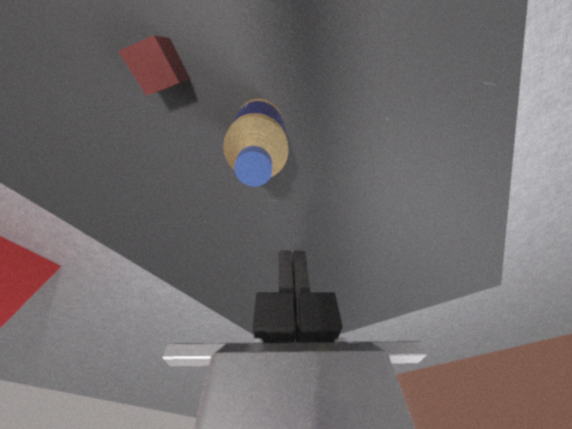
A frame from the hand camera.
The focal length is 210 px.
Query: Tell me the distance between the camera and the bottle at (x=257, y=142). I need it in mm.
Result: 174
Query: Check whether the distance from the camera to the block at (x=155, y=63) exceeds 100 mm.
Result: yep
Query: Tell me how far into the scene pixel (x=152, y=256) sits, measured from the camera. I need it in mm.
Result: 410
Query: What's the length of the vector from pixel (x=441, y=81) to the bottle at (x=257, y=142)? I need it in mm.
Result: 252
Query: Pixel (x=441, y=81) or pixel (x=237, y=245), farther from camera?
Result: pixel (x=237, y=245)
